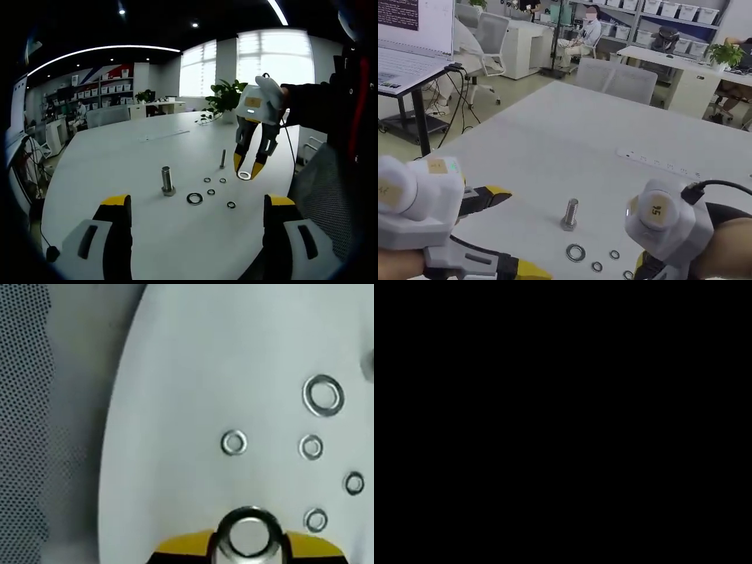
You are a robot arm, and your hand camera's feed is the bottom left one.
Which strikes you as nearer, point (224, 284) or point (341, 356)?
point (341, 356)

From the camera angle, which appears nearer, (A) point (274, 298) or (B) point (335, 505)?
(B) point (335, 505)

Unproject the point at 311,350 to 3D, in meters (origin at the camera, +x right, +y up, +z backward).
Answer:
(0.103, 0.064, -0.174)

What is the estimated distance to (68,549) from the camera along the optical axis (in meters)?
0.188

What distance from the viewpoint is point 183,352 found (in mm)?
198

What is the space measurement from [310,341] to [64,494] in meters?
0.257

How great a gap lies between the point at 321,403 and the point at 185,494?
127 millimetres

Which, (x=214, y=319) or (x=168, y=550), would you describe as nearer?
(x=168, y=550)

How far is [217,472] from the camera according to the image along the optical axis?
171mm

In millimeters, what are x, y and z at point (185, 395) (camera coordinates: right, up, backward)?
(-2, 23, -189)

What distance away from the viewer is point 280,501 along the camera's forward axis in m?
0.156

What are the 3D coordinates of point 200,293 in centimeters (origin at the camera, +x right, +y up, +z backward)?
(0.8, 12.8, -21.0)

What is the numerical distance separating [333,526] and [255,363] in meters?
0.144

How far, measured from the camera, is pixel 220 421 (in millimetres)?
178

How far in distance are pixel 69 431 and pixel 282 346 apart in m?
0.198

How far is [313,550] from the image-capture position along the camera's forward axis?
0.074m

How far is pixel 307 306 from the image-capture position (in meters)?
0.183

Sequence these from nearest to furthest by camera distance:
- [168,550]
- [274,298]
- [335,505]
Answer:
[168,550], [335,505], [274,298]

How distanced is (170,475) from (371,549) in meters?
0.176

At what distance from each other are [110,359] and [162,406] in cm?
8.2

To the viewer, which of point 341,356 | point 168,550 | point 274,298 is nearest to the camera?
point 168,550

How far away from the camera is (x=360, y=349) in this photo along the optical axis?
0.537 ft

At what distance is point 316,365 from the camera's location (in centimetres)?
17.0
